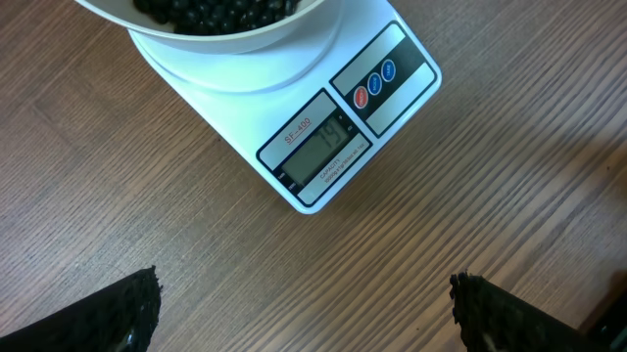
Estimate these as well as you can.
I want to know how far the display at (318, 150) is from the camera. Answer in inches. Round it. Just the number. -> 9
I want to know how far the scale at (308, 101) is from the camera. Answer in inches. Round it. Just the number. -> 9
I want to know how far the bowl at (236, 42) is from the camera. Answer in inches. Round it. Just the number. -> 6
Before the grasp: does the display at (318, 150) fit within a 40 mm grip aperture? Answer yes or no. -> yes
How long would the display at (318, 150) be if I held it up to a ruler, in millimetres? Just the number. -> 50
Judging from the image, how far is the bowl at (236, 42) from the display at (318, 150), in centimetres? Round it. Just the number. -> 10
